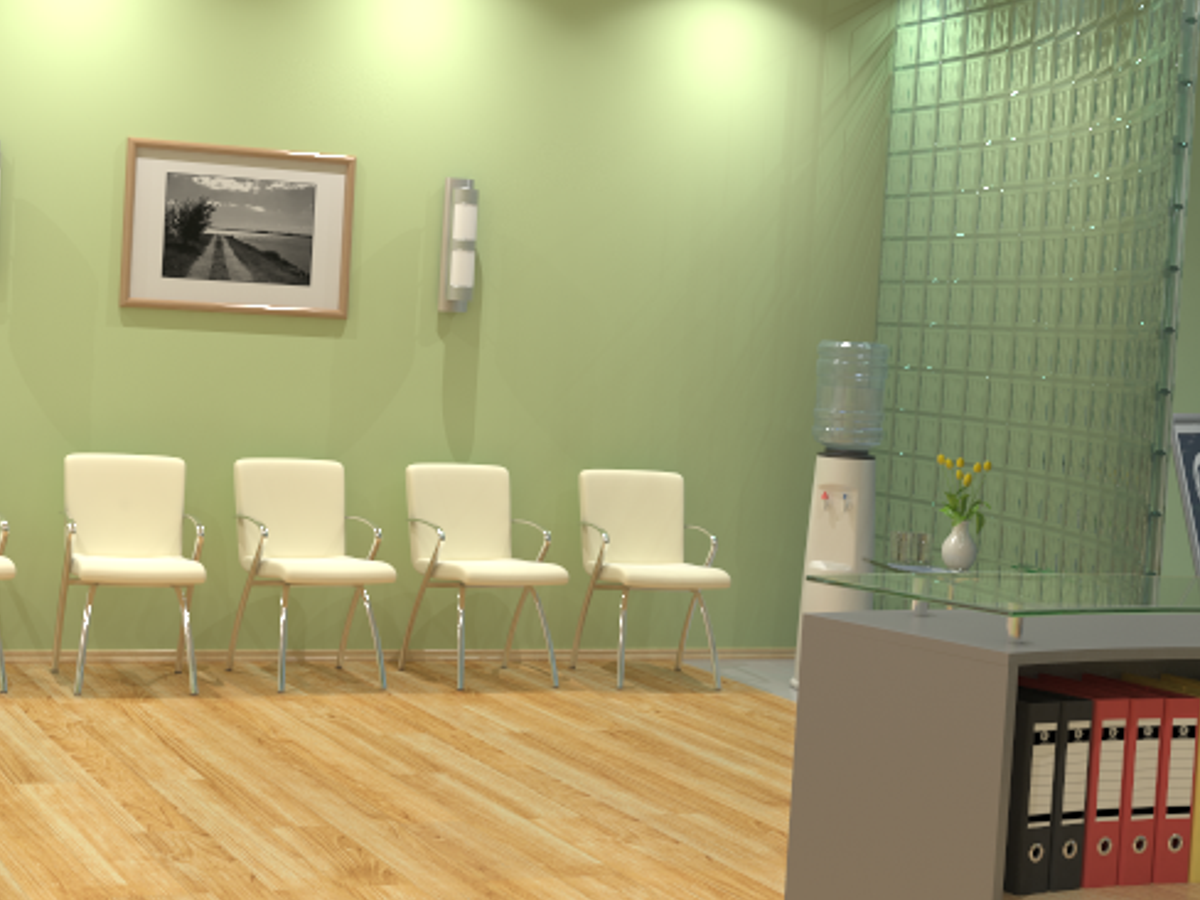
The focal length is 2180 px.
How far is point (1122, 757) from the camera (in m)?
3.34
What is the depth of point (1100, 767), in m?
3.32
